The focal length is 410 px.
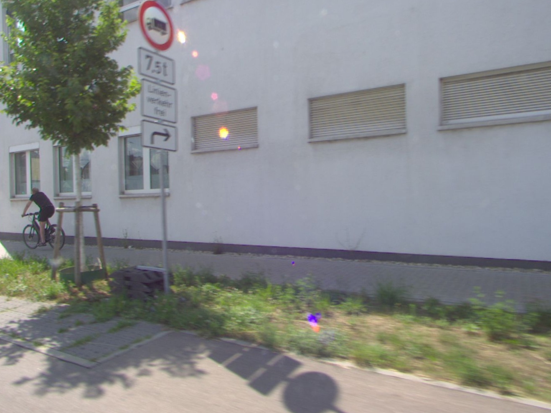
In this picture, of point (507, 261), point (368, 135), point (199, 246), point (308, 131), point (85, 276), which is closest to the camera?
point (85, 276)

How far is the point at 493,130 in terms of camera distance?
6.92 meters

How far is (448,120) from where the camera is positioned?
7432 millimetres

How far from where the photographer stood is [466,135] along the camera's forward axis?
7140 millimetres

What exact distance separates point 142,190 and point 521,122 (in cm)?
906

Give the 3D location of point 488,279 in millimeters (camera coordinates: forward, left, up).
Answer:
(6257, -3181, -1049)

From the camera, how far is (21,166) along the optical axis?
49.1 ft

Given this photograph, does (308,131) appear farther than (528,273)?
Yes

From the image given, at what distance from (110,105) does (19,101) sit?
52.7 inches

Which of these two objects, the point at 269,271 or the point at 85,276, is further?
the point at 269,271

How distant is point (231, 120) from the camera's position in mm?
9764

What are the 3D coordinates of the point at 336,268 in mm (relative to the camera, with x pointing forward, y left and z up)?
(7475, -1090, -1077)

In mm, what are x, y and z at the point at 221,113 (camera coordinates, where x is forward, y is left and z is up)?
(9821, 1313, 2147)

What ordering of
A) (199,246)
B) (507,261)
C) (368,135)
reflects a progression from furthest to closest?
(199,246), (368,135), (507,261)

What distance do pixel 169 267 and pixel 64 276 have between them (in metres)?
1.80

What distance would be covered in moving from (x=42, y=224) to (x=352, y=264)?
29.4 ft

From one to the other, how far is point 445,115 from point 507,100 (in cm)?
96

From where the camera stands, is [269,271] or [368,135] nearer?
[269,271]

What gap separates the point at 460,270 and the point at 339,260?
87.1 inches

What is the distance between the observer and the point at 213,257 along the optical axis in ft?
29.9

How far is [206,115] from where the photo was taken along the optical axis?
9.99m

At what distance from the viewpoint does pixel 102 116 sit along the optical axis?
251 inches

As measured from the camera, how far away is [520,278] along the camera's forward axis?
6.33m
